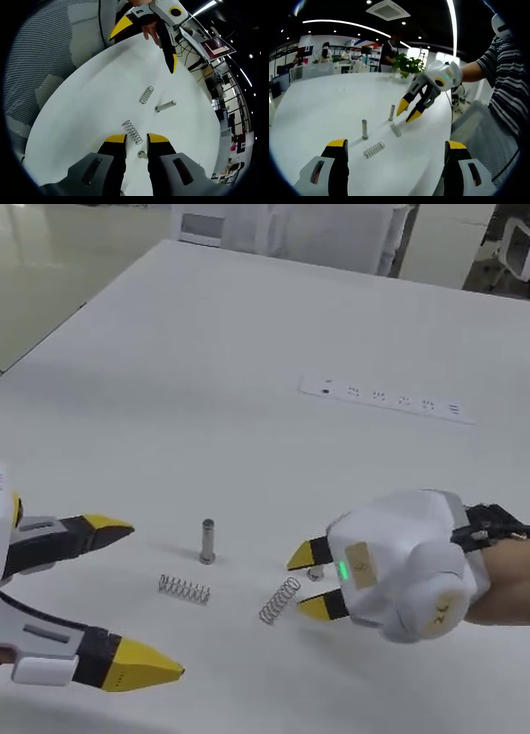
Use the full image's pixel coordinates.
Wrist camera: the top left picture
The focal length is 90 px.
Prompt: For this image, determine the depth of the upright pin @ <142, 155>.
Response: It's roughly 14.2 cm from the lens.

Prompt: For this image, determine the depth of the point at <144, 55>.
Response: It's roughly 28.3 cm from the lens.

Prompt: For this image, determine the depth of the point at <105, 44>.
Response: It's roughly 21.4 cm from the lens.

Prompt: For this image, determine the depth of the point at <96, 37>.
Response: It's roughly 17.3 cm from the lens.

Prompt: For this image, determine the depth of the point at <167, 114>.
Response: It's roughly 22.6 cm from the lens.

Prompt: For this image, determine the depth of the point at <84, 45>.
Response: It's roughly 16.0 cm from the lens.

